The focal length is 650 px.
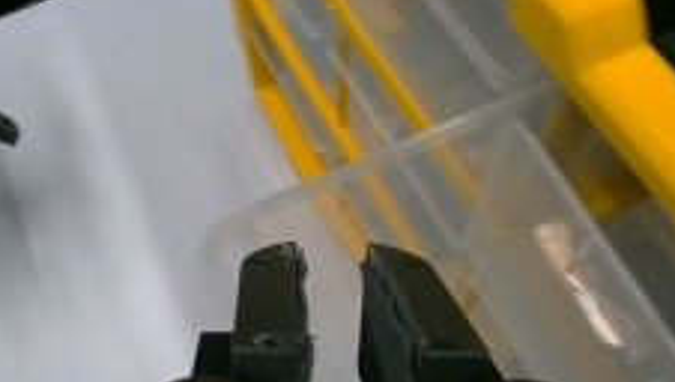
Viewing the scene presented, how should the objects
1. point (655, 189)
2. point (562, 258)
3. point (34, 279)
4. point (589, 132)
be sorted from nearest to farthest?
1. point (655, 189)
2. point (562, 258)
3. point (589, 132)
4. point (34, 279)

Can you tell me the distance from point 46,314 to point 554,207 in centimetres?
39.0

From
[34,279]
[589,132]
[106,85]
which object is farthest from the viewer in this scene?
[106,85]

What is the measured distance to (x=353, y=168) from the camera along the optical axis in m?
0.15

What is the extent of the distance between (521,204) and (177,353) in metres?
0.31

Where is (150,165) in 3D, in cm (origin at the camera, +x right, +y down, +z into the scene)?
(-14.7, -2.0, 50.0)

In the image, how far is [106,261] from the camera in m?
0.46

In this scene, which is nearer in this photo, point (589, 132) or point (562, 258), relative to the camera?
point (562, 258)

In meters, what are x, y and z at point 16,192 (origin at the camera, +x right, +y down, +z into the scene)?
(-0.254, 0.000, 0.490)

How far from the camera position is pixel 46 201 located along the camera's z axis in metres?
0.49

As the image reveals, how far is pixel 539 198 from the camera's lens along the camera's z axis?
0.16 metres

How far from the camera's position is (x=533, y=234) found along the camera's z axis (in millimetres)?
174

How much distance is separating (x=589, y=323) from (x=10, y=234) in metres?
0.44

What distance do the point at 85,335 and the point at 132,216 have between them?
3.82 inches

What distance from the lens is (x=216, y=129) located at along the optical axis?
1.694ft

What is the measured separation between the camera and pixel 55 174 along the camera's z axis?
49.8 centimetres

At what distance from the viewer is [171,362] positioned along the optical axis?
0.42 meters

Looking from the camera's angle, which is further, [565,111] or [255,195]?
[255,195]

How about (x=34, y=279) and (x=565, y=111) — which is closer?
(x=565, y=111)

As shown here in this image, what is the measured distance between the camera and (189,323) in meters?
0.43

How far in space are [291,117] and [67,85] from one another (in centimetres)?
20.7

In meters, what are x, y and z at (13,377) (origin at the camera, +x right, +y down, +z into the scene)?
(-0.223, 0.128, 0.415)
